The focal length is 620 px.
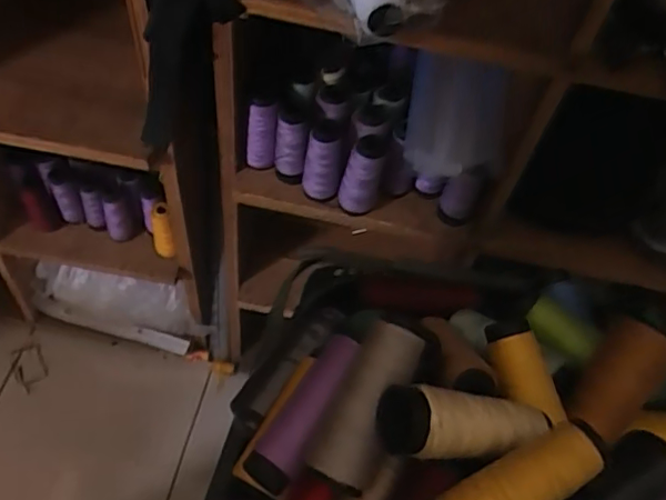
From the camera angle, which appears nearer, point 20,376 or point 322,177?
point 322,177

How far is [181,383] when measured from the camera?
4.415 ft

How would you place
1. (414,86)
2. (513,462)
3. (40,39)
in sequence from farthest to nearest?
(40,39) > (414,86) > (513,462)

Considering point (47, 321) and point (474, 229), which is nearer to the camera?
point (474, 229)

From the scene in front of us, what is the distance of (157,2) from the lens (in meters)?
0.61

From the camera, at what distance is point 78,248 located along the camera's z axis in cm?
106.3

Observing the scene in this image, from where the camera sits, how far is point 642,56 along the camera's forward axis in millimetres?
549

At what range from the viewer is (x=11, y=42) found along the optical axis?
87.0 cm

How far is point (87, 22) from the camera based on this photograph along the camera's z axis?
0.96 meters

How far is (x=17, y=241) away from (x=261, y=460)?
0.83 metres

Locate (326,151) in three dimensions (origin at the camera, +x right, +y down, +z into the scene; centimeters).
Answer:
(-0.7, -11.8, 74.2)

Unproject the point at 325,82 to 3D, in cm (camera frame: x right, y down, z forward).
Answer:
(-0.9, -21.1, 78.2)

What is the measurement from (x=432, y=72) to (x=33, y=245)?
74.1 cm

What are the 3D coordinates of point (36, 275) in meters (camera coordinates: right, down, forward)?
(-0.558, 0.047, 1.167)

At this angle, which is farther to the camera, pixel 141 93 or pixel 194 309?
pixel 194 309

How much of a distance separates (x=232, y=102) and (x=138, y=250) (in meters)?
0.44

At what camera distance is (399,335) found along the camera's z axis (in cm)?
39.0

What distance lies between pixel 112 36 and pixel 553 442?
809 millimetres

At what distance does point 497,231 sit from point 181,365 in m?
0.82

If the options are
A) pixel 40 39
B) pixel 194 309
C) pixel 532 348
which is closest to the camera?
pixel 532 348

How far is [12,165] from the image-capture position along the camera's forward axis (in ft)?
3.23

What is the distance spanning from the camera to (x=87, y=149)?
81.9cm

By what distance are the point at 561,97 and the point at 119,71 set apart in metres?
0.57
